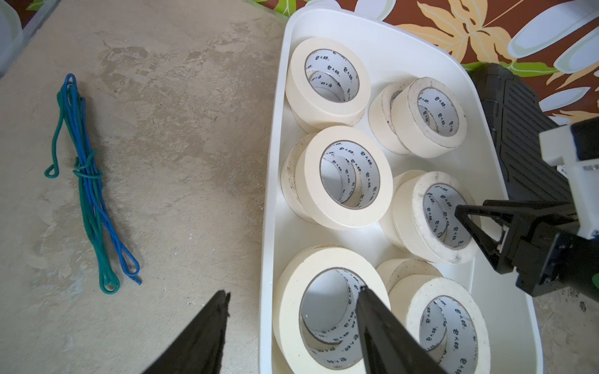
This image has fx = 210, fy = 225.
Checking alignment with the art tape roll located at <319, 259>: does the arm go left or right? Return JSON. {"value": "right"}
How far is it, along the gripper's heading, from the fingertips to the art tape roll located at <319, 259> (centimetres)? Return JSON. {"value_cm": 9.1}
